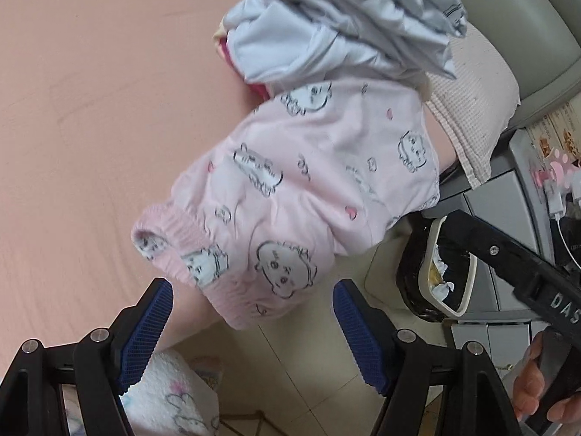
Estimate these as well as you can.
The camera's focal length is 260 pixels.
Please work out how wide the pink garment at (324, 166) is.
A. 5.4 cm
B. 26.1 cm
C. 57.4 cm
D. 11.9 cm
D.
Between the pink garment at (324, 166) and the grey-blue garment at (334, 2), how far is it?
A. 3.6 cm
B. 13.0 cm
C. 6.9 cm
B.
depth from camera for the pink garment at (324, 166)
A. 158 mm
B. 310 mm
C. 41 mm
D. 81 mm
A.
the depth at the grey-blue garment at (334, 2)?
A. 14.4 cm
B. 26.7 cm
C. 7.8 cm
A.
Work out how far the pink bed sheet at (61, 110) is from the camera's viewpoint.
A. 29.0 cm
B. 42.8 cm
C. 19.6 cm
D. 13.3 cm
C.
